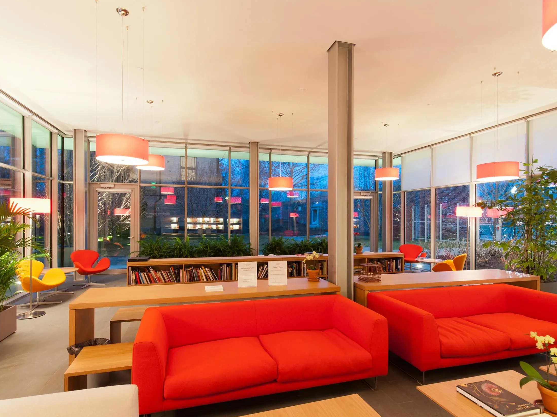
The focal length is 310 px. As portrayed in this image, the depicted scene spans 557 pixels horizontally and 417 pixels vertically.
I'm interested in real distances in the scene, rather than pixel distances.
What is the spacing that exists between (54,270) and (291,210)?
625cm

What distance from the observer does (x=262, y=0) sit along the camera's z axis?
2970mm

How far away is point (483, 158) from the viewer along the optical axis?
7.46 m

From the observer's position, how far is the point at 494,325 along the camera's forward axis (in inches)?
136

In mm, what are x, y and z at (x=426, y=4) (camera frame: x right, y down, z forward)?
(1452, -2011, 3076)

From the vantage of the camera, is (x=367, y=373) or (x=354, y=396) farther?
(x=367, y=373)

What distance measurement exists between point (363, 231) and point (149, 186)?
7.03 m

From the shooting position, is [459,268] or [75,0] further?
[459,268]

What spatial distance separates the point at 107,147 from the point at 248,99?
10.3ft

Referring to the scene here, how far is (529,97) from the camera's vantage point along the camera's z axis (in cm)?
552

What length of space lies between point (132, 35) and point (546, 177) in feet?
21.6

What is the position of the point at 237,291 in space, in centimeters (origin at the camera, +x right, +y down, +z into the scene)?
(-45, 89, 337)

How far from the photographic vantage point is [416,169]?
9.68 metres

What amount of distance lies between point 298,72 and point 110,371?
422cm

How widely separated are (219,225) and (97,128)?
3983mm

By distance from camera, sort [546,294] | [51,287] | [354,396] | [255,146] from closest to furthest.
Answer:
1. [354,396]
2. [546,294]
3. [51,287]
4. [255,146]

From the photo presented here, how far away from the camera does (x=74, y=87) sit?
494cm

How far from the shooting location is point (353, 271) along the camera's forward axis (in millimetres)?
4142

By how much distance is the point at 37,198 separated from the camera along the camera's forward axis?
235 inches

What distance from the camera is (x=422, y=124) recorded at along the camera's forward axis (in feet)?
23.8

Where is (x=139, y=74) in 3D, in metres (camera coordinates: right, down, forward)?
(-2.09, -2.00, 4.54)

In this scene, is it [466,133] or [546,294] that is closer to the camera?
[546,294]

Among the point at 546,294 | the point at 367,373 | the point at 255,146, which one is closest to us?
the point at 367,373
